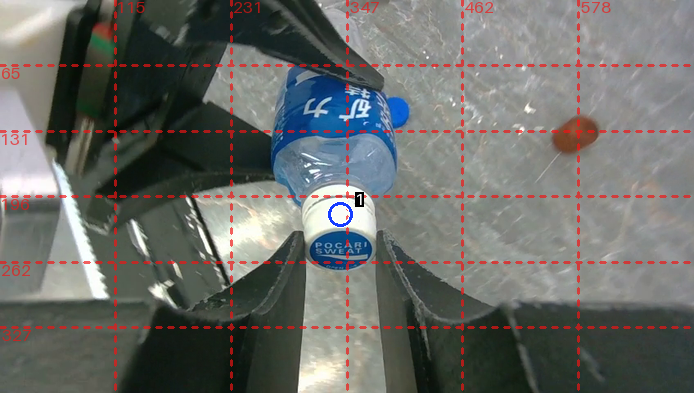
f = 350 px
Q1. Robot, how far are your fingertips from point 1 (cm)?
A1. 1.8

